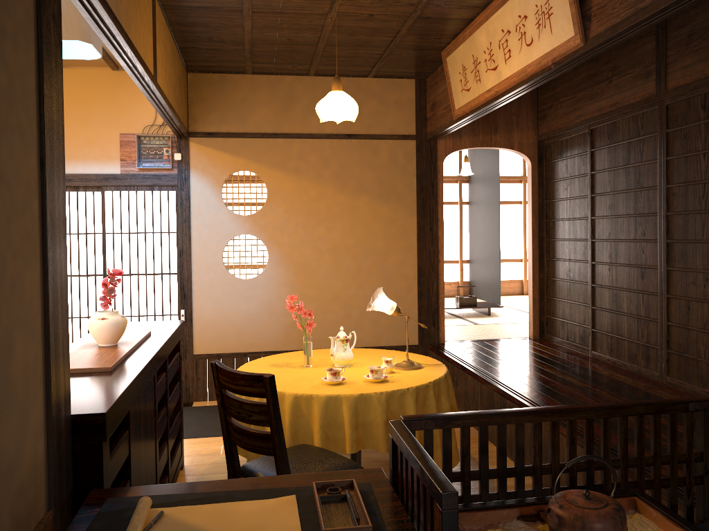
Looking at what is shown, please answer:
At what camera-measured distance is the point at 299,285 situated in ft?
19.1

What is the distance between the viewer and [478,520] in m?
1.74

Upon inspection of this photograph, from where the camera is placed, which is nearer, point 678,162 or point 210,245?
point 678,162

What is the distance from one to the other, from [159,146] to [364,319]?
8.16 feet

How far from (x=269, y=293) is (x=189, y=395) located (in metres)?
1.19

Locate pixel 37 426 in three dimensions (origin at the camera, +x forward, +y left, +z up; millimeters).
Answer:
(1671, 862, -489)

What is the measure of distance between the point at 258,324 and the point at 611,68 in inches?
148

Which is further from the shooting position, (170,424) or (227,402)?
(170,424)

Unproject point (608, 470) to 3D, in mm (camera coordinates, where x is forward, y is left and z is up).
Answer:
(2069, -858, -752)

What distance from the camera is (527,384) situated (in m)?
4.37

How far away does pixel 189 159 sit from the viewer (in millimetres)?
5634

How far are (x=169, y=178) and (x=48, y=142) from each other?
12.9ft

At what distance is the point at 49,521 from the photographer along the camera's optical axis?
5.63 ft

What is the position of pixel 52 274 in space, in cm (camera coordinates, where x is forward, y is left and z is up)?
(177, 87, -8)

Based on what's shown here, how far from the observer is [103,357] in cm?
274

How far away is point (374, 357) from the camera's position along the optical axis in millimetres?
4155

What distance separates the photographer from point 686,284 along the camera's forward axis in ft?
13.5

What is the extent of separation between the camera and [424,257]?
19.7 feet

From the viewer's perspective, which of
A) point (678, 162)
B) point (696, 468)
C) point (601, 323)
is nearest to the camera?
point (696, 468)

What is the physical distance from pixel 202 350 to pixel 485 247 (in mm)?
5442

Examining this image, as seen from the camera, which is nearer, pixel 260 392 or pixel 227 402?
pixel 260 392

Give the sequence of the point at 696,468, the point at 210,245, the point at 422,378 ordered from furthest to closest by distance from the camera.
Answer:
1. the point at 210,245
2. the point at 422,378
3. the point at 696,468

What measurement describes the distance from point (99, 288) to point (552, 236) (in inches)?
206
